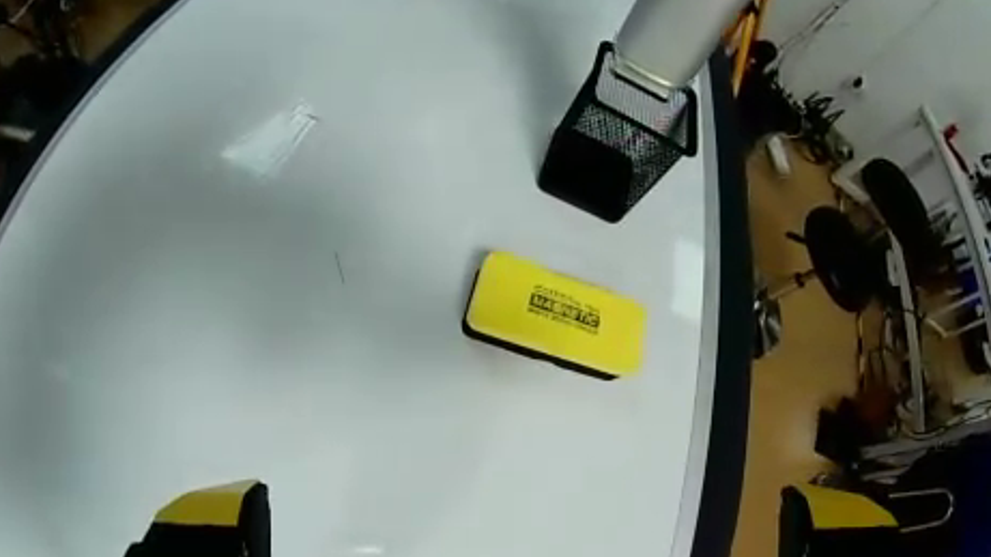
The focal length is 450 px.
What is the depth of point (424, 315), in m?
0.270
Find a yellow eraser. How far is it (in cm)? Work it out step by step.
Pixel: (536, 312)
Endpoints: (474, 290), (641, 346)
Span in the image = sqrt((641 - 474)^2 + (346 - 290)^2) = 176 px
Actual span: about 11.0 cm
Depth = focal length * actual span / span in the image = 450 * 11.0 / 176 = 28.1 cm
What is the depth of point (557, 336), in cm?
26.6
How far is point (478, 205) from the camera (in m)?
0.310
